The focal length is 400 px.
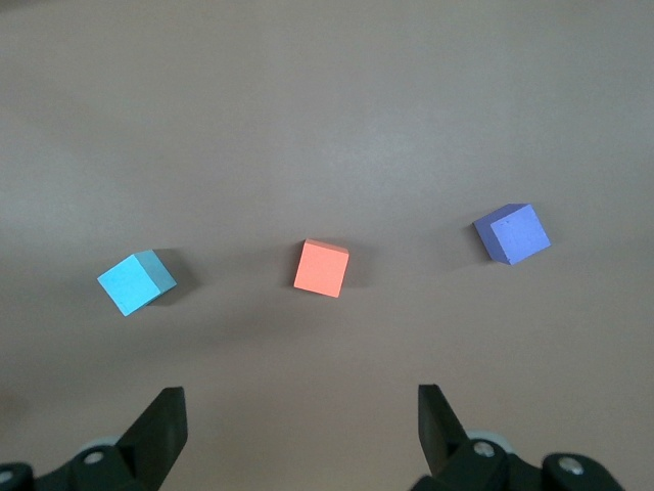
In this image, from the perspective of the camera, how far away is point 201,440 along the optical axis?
0.593 meters

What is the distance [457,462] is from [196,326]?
1.729 feet

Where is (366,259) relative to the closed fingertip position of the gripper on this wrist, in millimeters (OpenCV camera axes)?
(63, -42, 402)

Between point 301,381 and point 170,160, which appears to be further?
point 301,381

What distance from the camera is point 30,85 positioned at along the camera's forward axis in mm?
530

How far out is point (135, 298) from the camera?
1.649 ft

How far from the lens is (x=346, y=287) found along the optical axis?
0.570 m

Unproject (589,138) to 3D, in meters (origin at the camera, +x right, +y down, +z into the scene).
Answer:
(0.363, -0.152, 0.548)

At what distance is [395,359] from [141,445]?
0.505m

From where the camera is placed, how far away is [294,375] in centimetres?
58.4

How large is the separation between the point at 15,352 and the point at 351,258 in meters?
0.508

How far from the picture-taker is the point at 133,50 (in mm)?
527

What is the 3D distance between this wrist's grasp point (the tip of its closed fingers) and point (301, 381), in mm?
444

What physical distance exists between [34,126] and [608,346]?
0.881 metres

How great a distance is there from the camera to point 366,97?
0.538 metres

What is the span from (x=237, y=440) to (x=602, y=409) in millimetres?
557

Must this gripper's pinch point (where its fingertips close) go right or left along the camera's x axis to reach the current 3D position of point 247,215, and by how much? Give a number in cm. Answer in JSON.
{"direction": "left", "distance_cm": 10.4}

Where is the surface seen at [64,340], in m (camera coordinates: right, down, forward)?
(-0.386, 0.136, 0.572)

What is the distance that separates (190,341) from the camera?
1.886 feet

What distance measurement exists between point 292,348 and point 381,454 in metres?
0.217

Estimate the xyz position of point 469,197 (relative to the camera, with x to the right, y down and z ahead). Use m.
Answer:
(0.197, -0.069, 0.556)

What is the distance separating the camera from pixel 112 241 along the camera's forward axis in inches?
21.90

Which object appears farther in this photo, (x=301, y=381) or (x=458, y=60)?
(x=301, y=381)

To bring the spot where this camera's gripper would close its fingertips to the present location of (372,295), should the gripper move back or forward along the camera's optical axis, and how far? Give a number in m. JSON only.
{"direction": "forward", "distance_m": 0.408}
